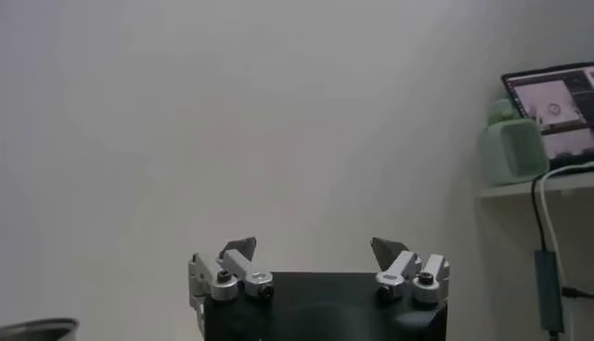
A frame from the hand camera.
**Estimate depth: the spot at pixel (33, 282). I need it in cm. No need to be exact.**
Close to 58 centimeters.

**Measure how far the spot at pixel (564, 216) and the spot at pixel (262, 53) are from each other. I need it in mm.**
751 millimeters or so.

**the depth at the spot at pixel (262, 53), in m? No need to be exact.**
Estimated at 0.69 meters.

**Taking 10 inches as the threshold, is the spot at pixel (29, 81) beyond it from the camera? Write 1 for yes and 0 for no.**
1

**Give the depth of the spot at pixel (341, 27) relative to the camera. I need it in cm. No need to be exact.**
That's 71 centimeters.

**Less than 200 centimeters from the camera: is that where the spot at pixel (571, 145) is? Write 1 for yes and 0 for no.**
1

